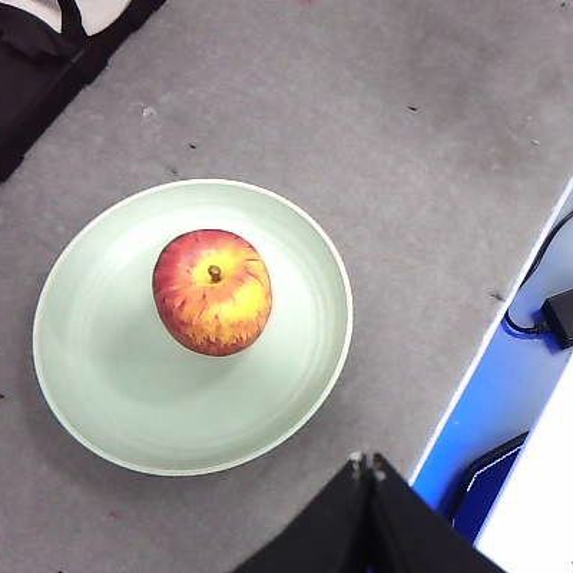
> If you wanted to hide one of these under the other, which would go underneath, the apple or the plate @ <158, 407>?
the apple
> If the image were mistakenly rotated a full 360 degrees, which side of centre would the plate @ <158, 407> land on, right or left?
left
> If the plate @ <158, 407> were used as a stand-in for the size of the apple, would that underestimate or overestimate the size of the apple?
overestimate
